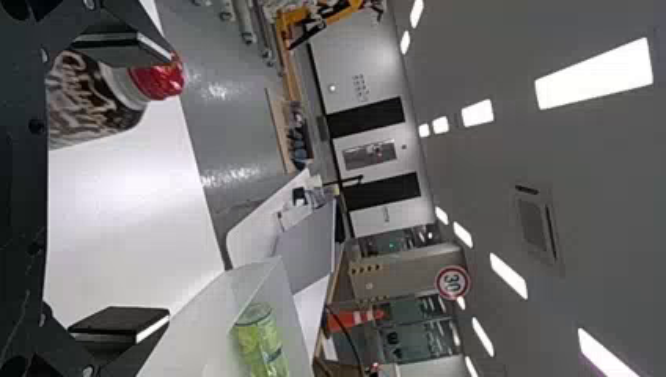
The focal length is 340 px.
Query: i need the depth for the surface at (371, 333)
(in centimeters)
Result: 642.8
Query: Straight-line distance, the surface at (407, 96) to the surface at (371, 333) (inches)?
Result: 184.8
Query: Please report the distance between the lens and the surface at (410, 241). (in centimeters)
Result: 709.0
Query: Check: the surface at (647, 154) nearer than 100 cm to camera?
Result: no
